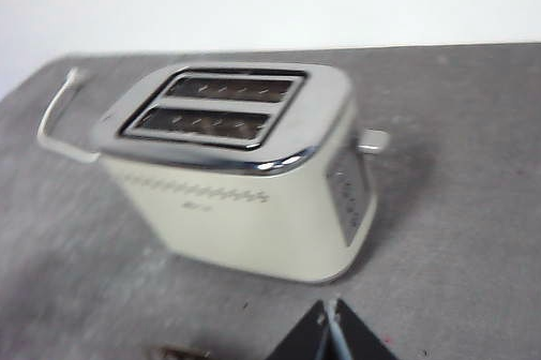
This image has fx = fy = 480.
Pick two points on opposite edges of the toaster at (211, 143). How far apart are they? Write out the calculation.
Physical size ≈ 21.2 cm
Edge pixels: (191, 257), (226, 62)
Size in the image = √((226 - 191)² + (257 - 62)²) = 198 px
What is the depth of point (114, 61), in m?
0.99
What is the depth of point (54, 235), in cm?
65.6
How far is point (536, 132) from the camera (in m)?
0.59
